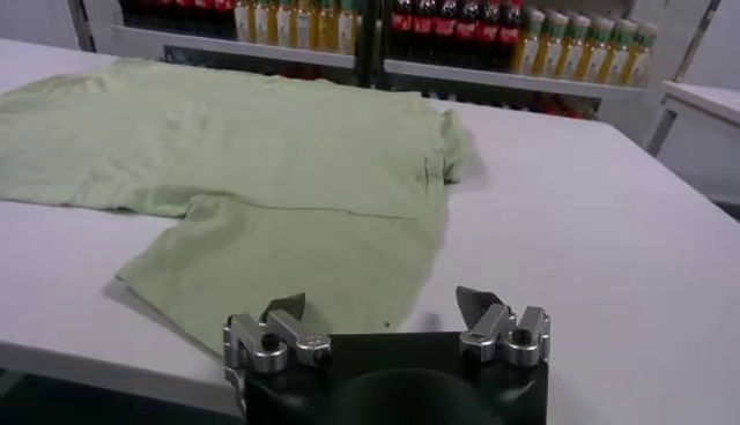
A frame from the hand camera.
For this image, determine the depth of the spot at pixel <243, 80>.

~25.3 inches

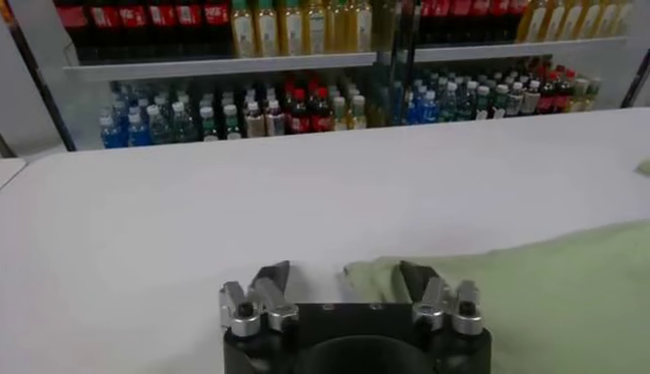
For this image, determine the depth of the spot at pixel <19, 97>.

~56.6 inches

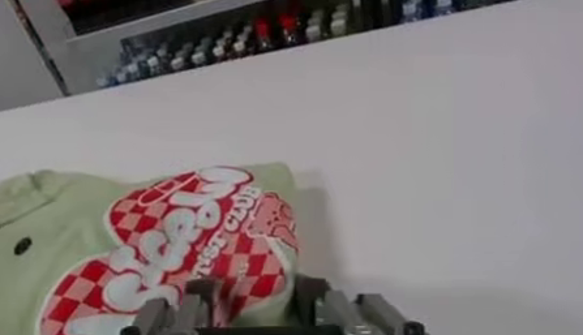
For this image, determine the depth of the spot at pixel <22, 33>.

~80.5 inches

